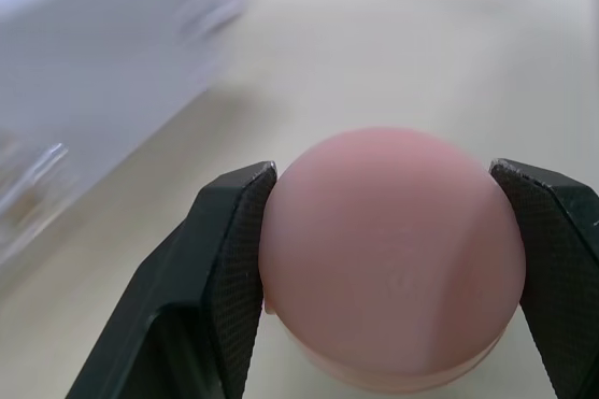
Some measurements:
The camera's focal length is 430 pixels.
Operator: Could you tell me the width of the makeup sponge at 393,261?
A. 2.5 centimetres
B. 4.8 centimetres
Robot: B
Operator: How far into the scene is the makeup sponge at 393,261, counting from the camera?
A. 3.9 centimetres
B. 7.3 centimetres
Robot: B
